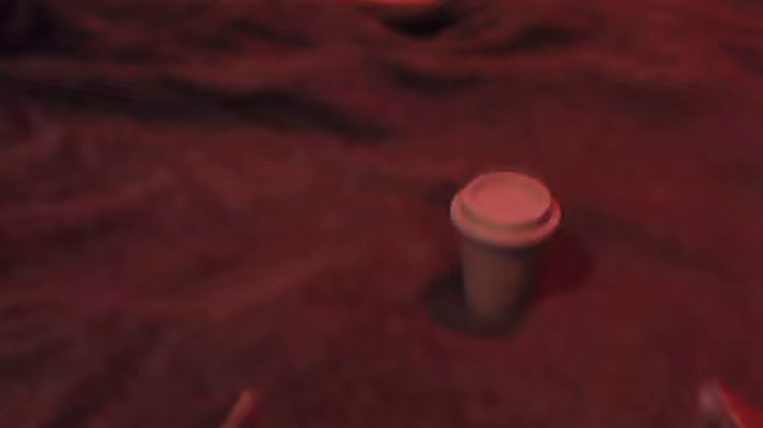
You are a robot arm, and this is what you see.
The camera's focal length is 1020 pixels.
Taking min over x of the image's centre point and the cup seen at 506,211, which would be picked, the centre or the object?

the centre

Laying a cloth over one half of the frame, right or left, which half leaves the part of the cloth seen at 32,211 uncovered?

right

